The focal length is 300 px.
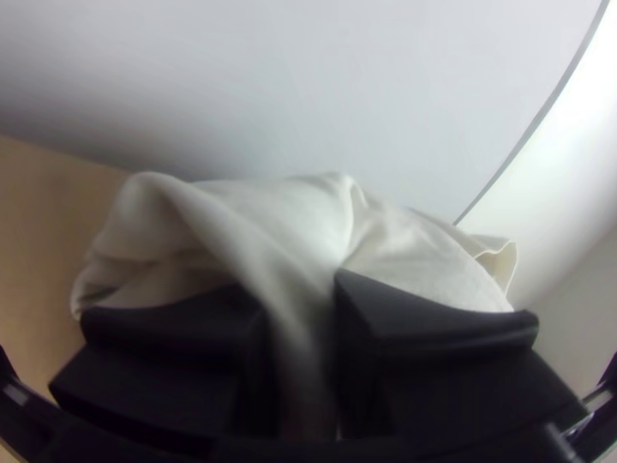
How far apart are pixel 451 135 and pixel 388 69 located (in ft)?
0.494

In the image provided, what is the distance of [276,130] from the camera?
0.359 meters

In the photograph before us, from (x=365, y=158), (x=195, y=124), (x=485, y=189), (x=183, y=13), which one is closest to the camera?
(x=183, y=13)

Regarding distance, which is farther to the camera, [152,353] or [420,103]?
[420,103]

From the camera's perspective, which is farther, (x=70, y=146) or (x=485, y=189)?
(x=485, y=189)

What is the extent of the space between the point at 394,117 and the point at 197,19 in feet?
0.902

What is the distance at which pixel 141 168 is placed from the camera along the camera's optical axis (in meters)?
0.376

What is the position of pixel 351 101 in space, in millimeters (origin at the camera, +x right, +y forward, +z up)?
(54, 337, 160)

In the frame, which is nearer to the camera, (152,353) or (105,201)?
(152,353)

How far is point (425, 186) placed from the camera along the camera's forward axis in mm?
456

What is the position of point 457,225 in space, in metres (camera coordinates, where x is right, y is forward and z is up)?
(0.300, 0.544, 0.007)

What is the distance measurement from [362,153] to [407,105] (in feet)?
0.311

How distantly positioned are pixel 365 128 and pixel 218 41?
0.216 metres

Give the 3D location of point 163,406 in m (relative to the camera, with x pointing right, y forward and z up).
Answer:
(-0.022, 0.035, -0.028)

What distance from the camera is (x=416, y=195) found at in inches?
18.43

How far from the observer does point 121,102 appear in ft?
0.972

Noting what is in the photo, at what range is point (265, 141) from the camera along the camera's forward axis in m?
0.370

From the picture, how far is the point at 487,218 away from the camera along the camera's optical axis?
1.770 feet

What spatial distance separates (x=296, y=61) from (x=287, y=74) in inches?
0.73

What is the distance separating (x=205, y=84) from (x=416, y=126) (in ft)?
0.928

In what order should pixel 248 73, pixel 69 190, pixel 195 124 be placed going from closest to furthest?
pixel 69 190, pixel 248 73, pixel 195 124

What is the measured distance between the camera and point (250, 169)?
0.400 meters

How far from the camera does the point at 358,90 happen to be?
0.325 m
